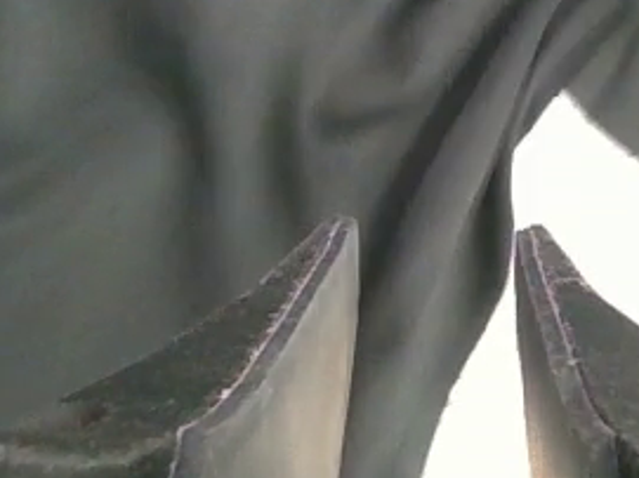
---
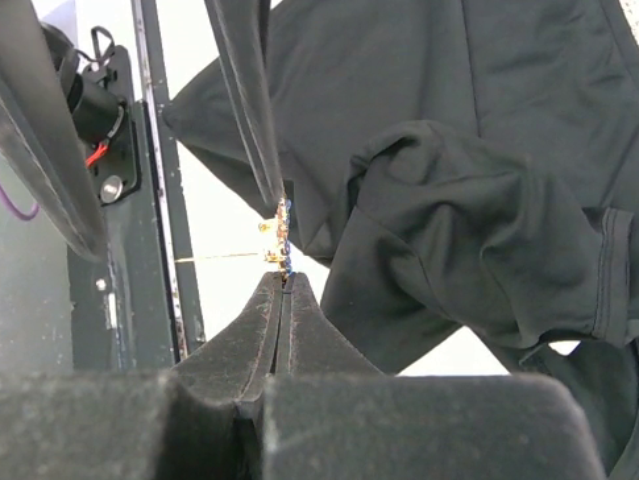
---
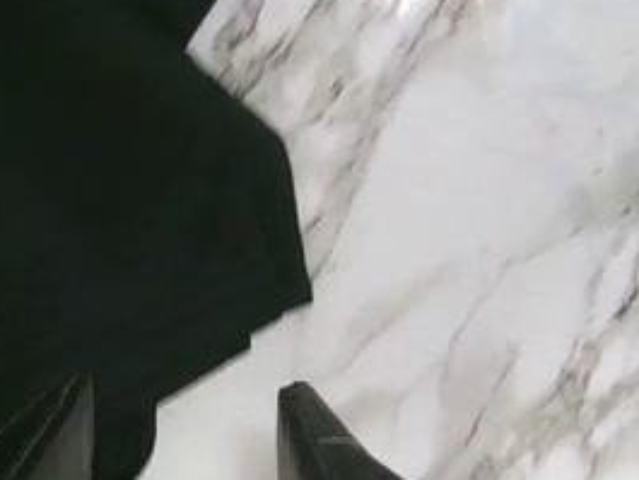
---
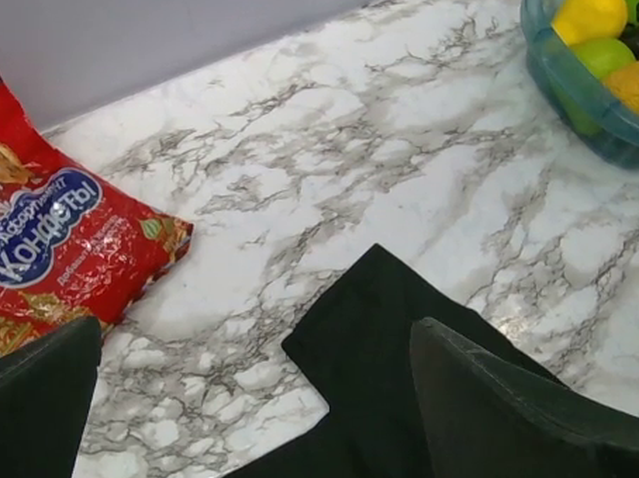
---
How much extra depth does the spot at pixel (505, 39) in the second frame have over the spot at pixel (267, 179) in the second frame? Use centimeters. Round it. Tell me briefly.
by 26 cm
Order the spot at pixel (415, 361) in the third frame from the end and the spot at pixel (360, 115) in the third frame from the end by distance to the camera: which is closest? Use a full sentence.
The closer one is the spot at pixel (415, 361) in the third frame from the end.
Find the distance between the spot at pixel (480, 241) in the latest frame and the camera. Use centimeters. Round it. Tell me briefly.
Roughly 54 cm from the viewpoint.
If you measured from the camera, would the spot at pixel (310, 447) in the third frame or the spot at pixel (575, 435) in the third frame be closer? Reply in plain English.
Looks like the spot at pixel (310, 447) in the third frame.
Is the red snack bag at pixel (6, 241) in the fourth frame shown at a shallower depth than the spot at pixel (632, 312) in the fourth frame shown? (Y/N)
Y
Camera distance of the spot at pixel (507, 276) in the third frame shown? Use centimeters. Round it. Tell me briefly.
Depth: 26 cm.
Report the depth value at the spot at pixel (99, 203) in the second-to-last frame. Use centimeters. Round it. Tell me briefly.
21 cm.
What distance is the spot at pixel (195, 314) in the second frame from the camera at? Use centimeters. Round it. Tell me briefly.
That's 46 cm.
